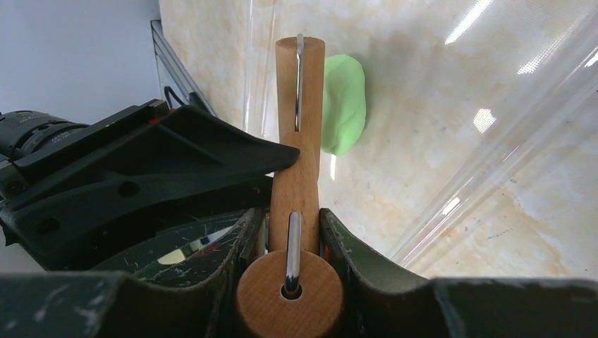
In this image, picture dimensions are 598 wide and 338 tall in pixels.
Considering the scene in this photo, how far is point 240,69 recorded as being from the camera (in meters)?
0.378

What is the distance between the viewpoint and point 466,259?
0.670ft

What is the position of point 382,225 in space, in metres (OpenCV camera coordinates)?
(0.072, 0.047, 0.263)

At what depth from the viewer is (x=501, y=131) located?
15.8 centimetres

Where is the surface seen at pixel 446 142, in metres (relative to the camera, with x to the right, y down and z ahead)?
(0.090, -0.018, 0.186)

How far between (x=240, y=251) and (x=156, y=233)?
92 millimetres

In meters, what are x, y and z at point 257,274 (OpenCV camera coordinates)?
(-0.010, 0.024, 0.071)

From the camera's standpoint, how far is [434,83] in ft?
0.588

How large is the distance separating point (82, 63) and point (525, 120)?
0.744 metres

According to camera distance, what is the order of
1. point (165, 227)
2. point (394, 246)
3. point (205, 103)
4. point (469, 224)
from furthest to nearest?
point (205, 103)
point (394, 246)
point (469, 224)
point (165, 227)

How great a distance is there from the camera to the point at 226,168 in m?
0.153

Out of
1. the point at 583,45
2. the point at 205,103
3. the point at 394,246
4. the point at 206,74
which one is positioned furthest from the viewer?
the point at 205,103

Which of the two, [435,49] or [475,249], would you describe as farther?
[475,249]

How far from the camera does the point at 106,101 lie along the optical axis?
70.5cm

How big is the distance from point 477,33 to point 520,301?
0.158m

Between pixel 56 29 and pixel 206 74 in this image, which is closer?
pixel 206 74

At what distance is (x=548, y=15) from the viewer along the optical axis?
0.417ft

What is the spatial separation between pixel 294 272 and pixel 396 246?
0.658ft

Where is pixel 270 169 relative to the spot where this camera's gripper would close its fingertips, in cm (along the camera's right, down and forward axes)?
(-1.0, -2.1, 0.2)

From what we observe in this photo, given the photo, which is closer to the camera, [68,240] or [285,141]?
[68,240]

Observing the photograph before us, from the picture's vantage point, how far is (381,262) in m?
0.081

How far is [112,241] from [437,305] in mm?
174

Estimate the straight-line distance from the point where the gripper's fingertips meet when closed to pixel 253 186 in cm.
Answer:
4.0

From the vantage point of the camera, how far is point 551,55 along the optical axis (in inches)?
5.15

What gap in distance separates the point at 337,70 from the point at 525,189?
0.433 ft

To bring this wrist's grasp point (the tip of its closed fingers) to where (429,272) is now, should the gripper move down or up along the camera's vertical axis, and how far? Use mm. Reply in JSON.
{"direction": "down", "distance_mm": 59}

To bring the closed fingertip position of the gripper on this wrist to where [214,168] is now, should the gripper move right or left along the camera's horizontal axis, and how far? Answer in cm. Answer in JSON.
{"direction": "left", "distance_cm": 3.9}
